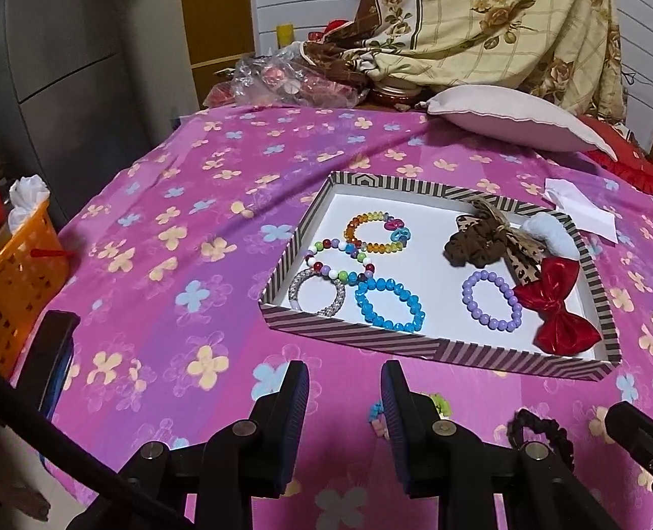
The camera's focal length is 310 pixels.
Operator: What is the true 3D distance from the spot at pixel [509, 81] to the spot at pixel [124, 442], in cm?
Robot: 109.6
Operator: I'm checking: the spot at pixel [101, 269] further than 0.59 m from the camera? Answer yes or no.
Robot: no
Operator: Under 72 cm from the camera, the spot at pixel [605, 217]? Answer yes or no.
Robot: yes
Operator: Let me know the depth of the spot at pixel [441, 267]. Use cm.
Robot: 31.2
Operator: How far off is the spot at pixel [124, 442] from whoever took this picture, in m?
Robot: 0.194
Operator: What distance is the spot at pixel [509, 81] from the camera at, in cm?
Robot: 67.3
